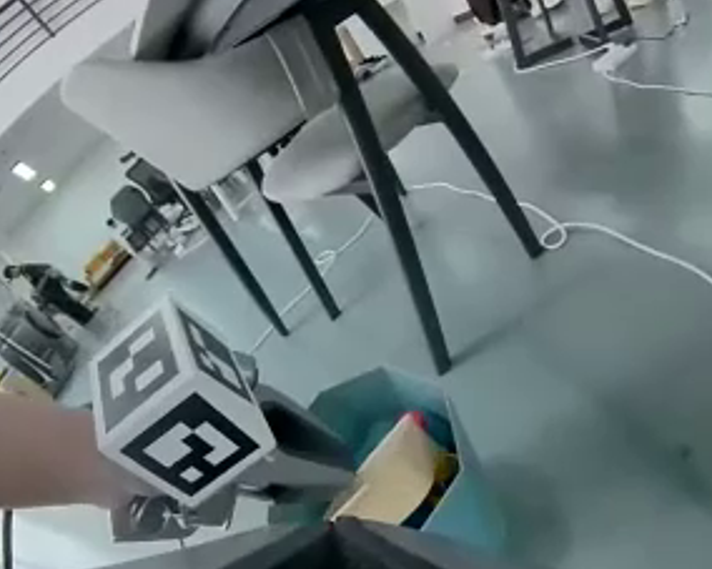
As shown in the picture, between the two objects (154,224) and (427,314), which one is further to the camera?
(154,224)

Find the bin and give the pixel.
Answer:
[470,510]

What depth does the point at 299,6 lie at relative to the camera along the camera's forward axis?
1.330ft

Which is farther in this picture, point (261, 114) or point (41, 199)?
point (41, 199)

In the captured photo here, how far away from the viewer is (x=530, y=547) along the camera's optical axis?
1.346ft

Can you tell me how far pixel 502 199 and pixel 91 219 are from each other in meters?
8.602

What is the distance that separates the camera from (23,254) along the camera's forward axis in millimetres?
6232

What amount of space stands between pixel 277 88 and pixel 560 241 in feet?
2.160

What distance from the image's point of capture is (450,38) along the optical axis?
3.528 meters

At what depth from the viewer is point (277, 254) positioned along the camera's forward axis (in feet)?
5.636

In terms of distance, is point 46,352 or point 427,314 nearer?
point 427,314

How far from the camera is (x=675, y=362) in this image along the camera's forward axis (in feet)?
1.550

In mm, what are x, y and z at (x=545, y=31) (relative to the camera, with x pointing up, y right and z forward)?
(1526, 1121, 1969)

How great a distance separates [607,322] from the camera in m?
0.590

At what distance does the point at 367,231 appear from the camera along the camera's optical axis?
1.342m

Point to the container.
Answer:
(394, 472)

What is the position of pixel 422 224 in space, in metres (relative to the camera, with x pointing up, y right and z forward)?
(0.187, 0.204, 1.165)

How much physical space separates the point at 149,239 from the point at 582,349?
4804 millimetres

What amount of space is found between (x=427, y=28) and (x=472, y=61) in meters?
1.895
